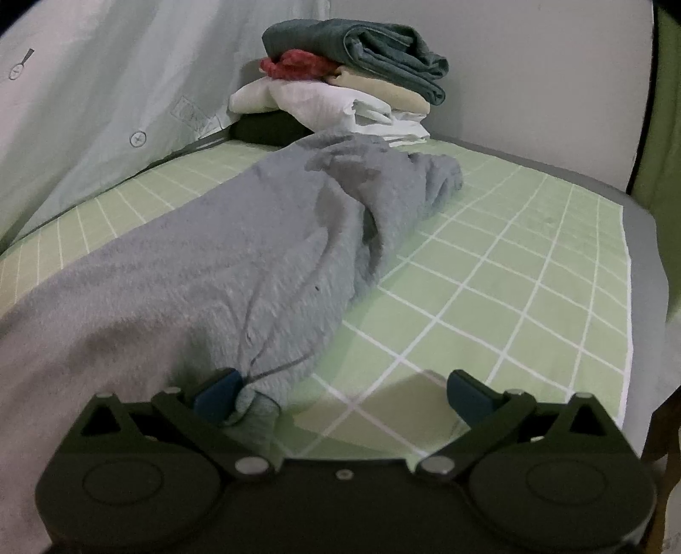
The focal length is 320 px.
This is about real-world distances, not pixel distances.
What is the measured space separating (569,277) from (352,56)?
333 millimetres

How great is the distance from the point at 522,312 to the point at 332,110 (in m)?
0.317

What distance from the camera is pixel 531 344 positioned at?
0.161 m

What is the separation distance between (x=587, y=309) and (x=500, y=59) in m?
0.461

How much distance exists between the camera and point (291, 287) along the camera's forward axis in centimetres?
15.5

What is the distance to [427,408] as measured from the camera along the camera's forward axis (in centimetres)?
13.8

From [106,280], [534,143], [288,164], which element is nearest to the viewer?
[106,280]

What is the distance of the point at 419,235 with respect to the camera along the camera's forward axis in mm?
249

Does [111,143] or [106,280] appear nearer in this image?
[106,280]

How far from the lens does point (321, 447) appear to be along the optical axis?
12.5 centimetres

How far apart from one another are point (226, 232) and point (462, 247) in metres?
0.190

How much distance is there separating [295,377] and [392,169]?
0.584 feet

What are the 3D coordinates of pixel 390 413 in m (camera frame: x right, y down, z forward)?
(0.020, 0.054, 0.137)

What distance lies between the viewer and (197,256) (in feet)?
0.716

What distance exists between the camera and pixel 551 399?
13.3 cm

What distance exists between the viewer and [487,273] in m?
0.211

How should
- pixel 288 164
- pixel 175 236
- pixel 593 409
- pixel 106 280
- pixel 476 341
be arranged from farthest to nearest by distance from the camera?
pixel 288 164 → pixel 175 236 → pixel 106 280 → pixel 476 341 → pixel 593 409

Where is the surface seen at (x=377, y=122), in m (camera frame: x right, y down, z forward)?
(0.045, -0.256, 0.417)

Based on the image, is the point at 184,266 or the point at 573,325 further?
the point at 184,266

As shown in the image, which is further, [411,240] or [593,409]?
[411,240]

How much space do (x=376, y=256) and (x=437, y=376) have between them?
0.249 feet

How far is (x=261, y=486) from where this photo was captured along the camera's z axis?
4.9 cm

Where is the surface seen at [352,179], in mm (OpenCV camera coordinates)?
(5, -97, 253)
